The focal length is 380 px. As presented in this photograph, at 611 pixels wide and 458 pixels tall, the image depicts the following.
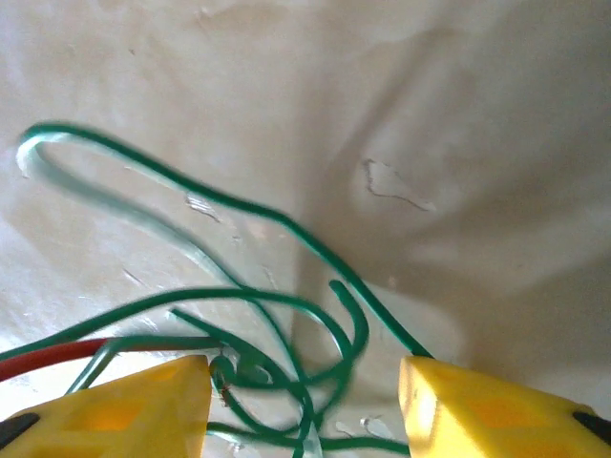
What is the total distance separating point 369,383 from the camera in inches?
4.03

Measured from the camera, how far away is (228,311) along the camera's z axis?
4.47 inches

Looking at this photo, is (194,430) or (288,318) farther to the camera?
(288,318)

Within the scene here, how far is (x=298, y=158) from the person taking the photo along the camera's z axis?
8.7 centimetres

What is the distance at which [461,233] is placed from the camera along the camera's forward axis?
7.9 centimetres

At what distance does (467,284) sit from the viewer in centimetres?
8.2

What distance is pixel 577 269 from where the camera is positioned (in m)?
0.073

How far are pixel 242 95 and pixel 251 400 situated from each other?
95mm

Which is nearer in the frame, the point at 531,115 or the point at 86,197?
the point at 531,115

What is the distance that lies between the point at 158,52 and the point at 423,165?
0.069 m

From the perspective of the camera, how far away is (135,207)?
0.372ft

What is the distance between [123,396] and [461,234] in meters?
0.074

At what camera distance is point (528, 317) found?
0.261ft

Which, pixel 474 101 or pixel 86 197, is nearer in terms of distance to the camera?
pixel 474 101

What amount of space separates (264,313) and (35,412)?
2.23 inches

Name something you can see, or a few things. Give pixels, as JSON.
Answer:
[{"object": "green cables", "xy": [286, 305]}]

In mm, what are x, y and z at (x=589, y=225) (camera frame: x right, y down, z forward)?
(53, -1, 69)

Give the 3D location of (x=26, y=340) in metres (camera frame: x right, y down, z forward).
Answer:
(-0.129, 0.049, 0.171)
